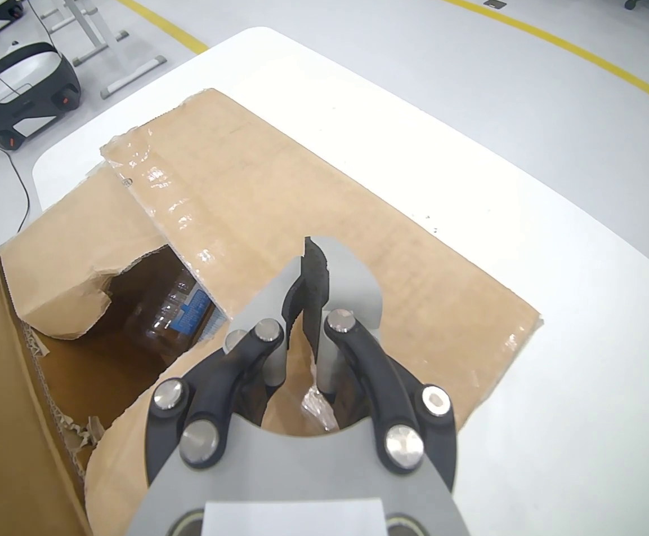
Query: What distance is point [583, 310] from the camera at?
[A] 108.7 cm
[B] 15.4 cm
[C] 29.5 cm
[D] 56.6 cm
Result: [C] 29.5 cm
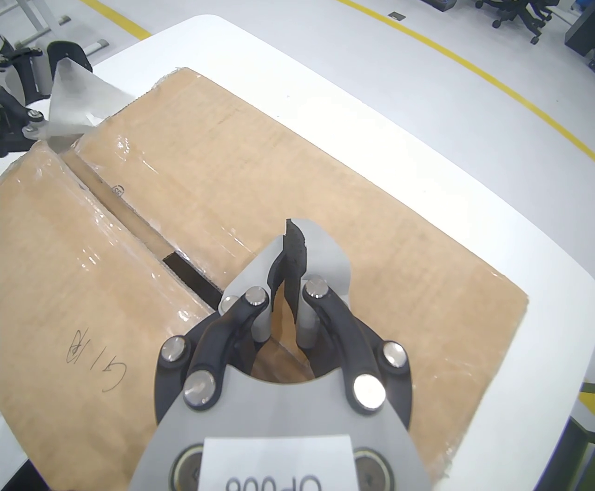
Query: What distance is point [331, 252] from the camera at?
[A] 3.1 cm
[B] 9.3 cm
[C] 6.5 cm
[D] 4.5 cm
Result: [B] 9.3 cm
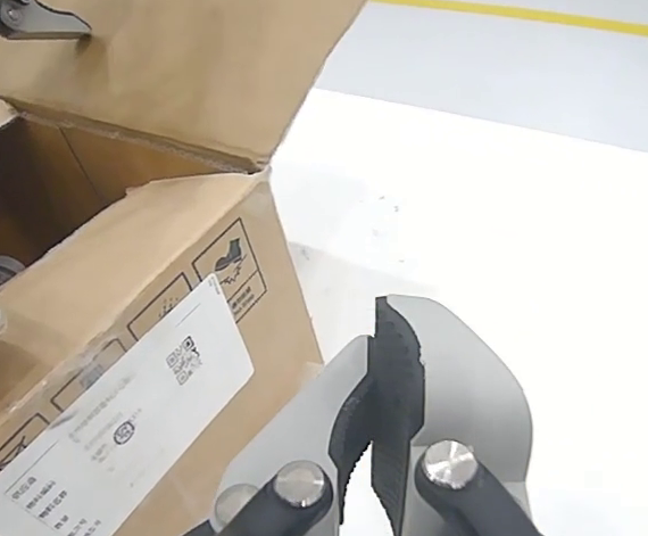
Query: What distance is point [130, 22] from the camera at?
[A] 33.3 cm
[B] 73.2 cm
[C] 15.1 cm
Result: [A] 33.3 cm
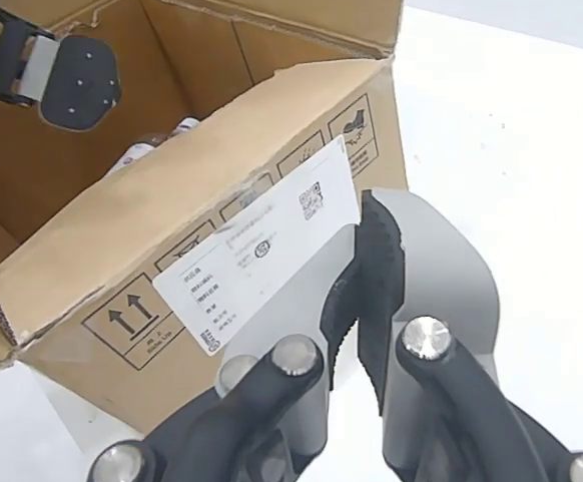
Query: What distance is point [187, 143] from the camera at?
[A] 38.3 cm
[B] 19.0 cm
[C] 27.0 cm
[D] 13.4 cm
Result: [C] 27.0 cm
